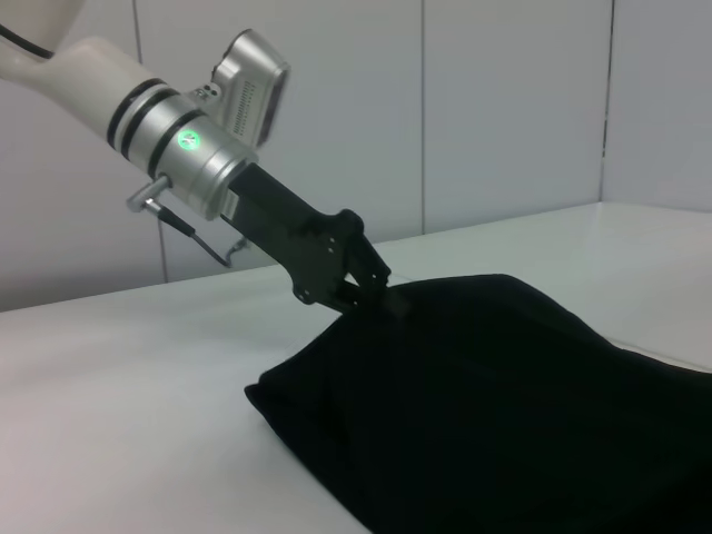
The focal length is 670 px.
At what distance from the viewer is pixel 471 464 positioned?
367 millimetres

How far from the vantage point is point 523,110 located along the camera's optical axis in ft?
3.581

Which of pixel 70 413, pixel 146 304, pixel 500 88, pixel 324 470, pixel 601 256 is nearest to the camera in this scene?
pixel 324 470

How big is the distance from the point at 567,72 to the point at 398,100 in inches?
13.04

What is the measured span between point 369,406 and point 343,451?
0.047 meters

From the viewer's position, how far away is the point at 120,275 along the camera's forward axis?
2.722ft

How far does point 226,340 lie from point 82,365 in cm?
11.5

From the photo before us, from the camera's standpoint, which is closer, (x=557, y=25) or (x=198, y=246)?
(x=198, y=246)

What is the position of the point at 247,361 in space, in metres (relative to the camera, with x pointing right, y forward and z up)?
(-0.092, 0.540, -0.075)

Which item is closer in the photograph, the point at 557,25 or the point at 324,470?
the point at 324,470

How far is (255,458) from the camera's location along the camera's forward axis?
39.1 cm

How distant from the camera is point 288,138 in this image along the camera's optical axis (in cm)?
90.3

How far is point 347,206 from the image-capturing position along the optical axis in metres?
0.969

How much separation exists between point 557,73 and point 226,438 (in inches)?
35.66

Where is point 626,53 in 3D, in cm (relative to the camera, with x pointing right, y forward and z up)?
(44.0, 113.4, 35.7)

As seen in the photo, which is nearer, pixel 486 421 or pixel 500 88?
pixel 486 421

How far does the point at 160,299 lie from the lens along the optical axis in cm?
71.9

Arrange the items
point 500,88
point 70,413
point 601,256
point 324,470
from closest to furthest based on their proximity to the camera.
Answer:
point 324,470 → point 70,413 → point 601,256 → point 500,88

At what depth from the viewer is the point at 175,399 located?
474 mm

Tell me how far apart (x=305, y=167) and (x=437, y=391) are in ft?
1.792

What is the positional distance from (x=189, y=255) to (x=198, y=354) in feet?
1.096

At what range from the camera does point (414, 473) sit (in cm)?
36.3

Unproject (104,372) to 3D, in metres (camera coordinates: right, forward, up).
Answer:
(-0.201, 0.529, -0.081)
